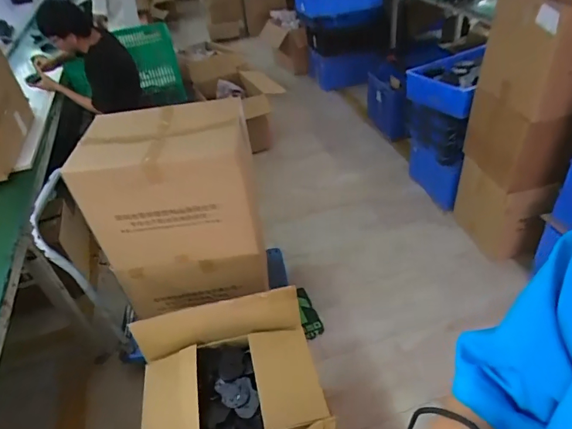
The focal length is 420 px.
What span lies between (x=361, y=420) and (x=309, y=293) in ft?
2.272

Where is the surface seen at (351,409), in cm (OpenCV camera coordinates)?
(24.1, 71.9, 154.8)

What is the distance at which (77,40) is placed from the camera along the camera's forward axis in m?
2.000

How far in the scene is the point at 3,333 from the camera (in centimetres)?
104.9

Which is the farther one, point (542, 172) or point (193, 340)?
point (542, 172)

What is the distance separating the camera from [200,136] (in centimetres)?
115.3

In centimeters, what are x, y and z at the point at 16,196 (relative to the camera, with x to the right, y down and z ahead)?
(-106.7, -7.3, 166.1)

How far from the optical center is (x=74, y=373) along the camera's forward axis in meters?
1.844

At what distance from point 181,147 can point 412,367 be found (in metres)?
1.231

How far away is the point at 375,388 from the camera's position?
158.8 centimetres

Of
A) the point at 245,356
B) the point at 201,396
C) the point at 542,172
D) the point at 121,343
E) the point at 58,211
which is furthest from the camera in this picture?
the point at 58,211

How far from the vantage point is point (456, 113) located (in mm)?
2140

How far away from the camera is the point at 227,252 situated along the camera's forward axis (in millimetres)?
1449

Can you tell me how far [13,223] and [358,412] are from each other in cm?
156.2

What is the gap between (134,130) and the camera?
1.400 meters

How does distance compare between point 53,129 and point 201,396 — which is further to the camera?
point 53,129

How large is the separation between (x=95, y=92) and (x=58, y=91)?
21.2 cm

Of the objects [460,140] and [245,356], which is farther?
[460,140]

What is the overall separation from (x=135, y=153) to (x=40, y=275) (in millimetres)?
650

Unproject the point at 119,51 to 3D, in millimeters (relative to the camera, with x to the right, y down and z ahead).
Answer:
(-918, -899, 2312)

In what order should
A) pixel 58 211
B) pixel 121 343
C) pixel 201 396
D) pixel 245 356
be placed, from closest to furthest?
pixel 201 396, pixel 245 356, pixel 121 343, pixel 58 211

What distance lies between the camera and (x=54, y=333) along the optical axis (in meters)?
1.715

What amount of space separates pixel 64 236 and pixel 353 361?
159.5cm
